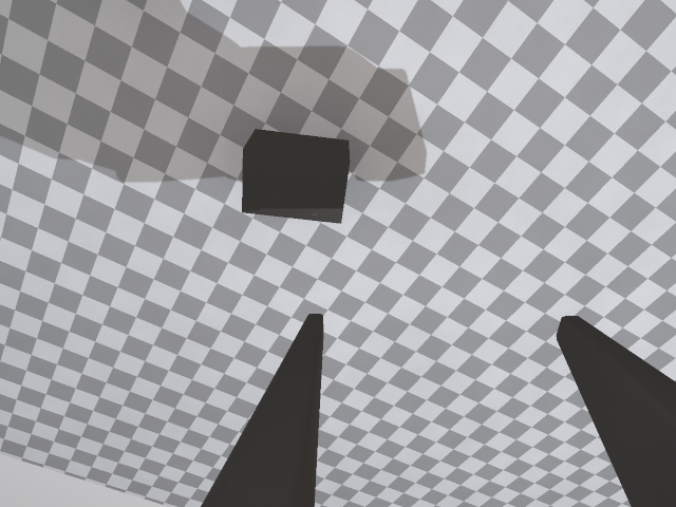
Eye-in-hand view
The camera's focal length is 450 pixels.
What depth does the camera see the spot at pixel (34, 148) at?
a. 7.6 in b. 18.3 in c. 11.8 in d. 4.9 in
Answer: a. 7.6 in
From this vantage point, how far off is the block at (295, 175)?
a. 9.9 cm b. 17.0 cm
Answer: b. 17.0 cm
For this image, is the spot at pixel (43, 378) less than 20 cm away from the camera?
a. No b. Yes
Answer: a. No
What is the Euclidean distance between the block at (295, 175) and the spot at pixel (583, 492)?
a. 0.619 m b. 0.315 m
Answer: b. 0.315 m
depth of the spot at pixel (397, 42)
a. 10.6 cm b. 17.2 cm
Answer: b. 17.2 cm
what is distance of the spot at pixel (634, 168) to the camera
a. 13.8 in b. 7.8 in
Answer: b. 7.8 in
